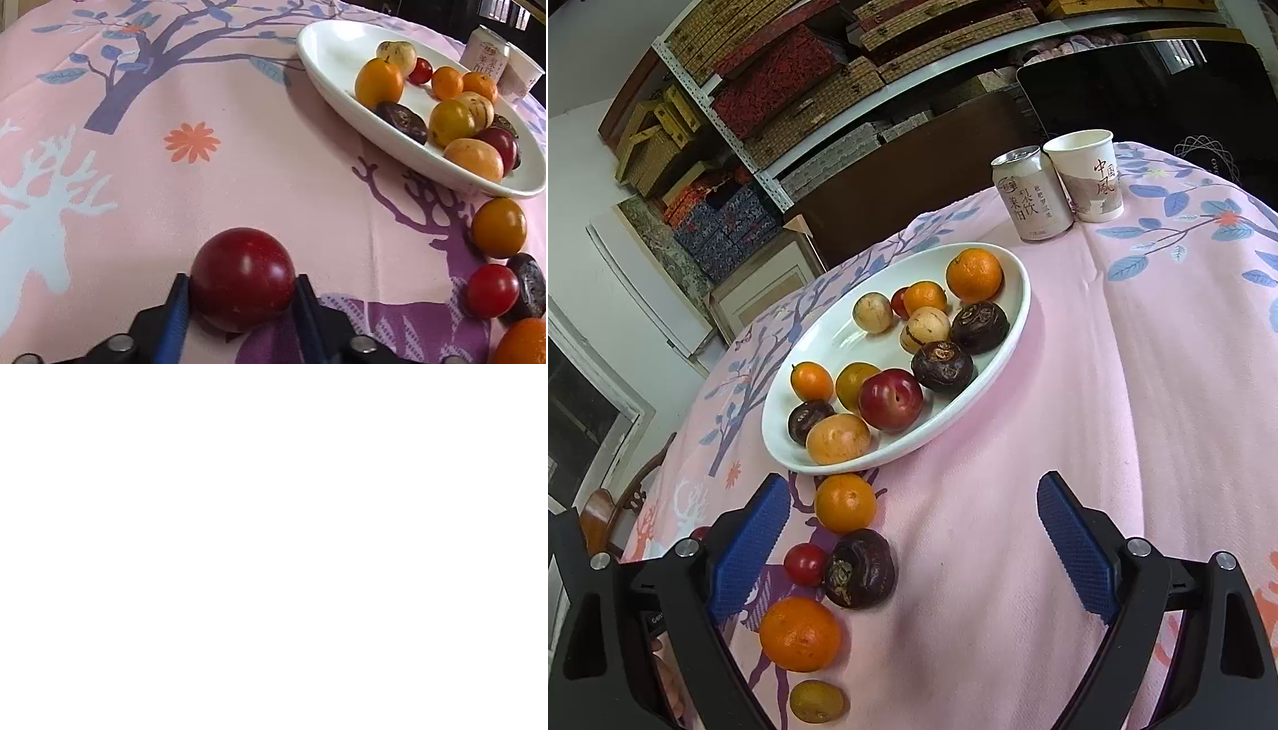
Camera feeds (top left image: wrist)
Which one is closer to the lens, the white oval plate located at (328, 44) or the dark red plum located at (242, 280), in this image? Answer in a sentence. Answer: Between the white oval plate located at (328, 44) and the dark red plum located at (242, 280), the one closer to the camera is the dark red plum.
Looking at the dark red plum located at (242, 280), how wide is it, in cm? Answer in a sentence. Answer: The physical width of the dark red plum located at (242, 280) comes out to 3.6 centimetres.
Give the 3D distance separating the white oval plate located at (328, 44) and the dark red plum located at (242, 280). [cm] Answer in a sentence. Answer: The estimated distance from the dark red plum located at (242, 280) to the white oval plate located at (328, 44) is 25.4 centimetres.
